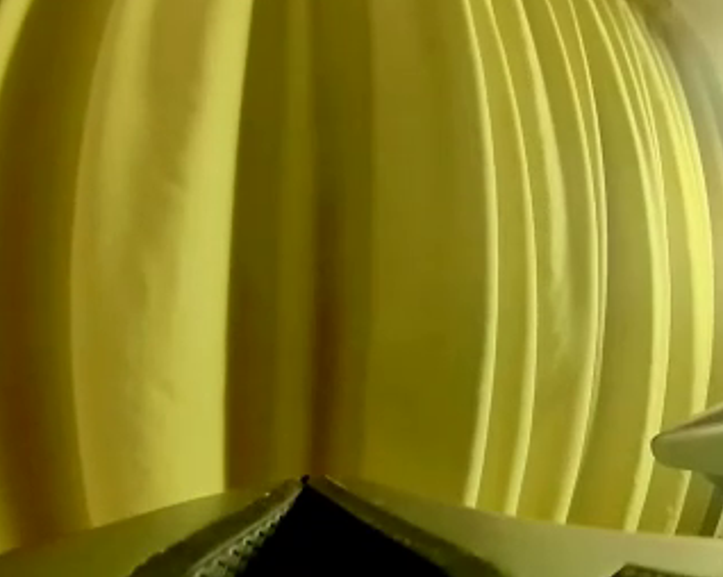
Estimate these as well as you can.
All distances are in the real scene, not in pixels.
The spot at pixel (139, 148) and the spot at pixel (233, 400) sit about 24.9 centimetres from each other.
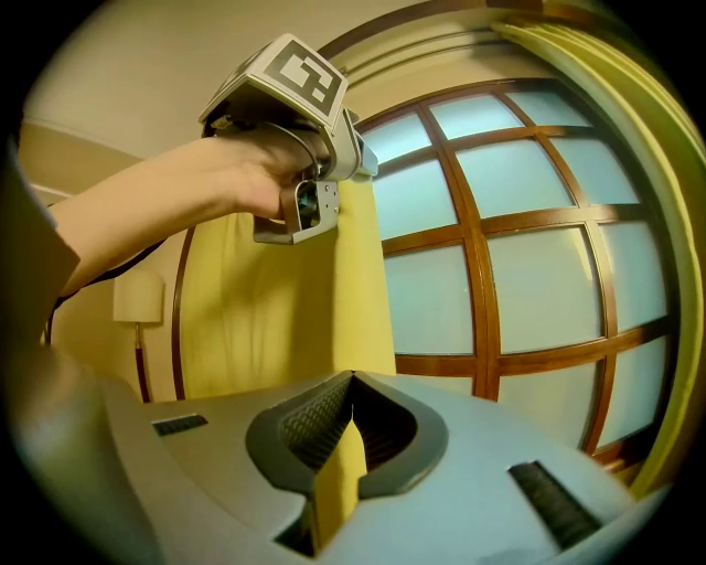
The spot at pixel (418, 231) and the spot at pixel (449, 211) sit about 8.1 centimetres from each other.
